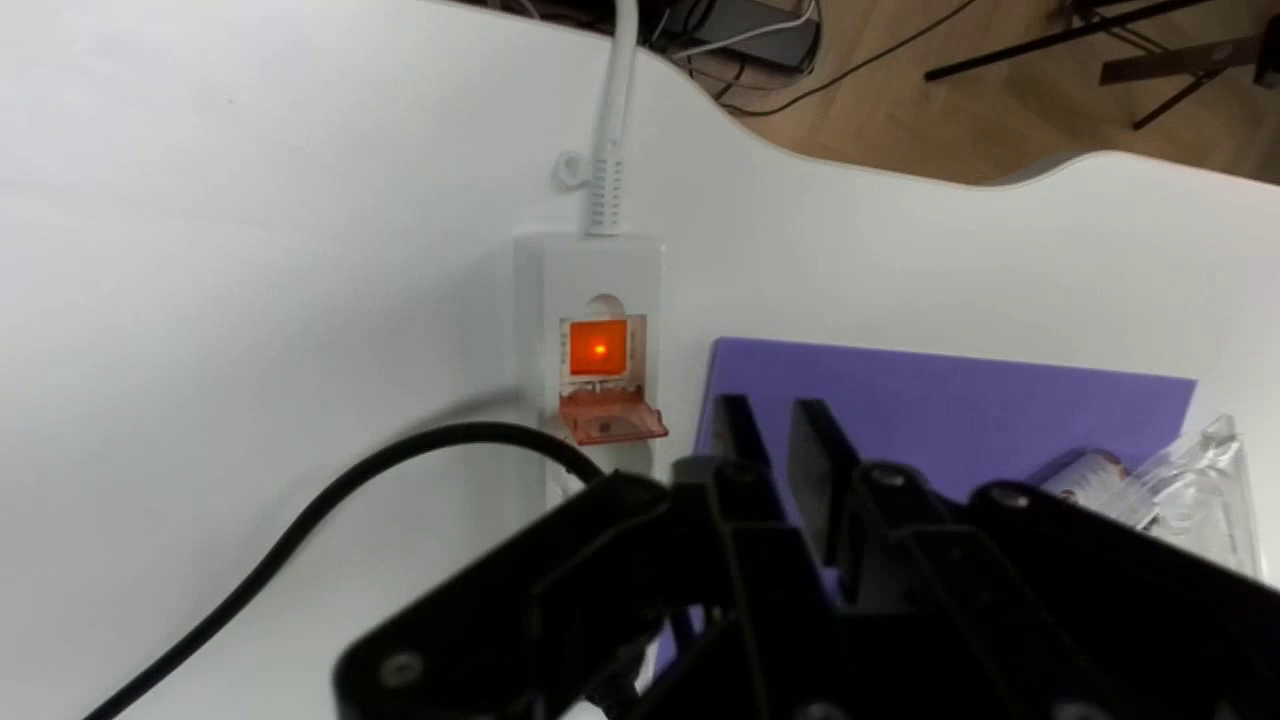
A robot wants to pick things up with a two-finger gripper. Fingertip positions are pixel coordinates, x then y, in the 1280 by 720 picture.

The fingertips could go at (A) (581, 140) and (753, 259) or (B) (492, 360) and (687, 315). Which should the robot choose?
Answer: B

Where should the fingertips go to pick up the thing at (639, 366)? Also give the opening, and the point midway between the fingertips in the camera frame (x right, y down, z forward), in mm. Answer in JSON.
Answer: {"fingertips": [[489, 327], [682, 427]], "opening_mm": 88, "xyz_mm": [-19, 7, 276]}

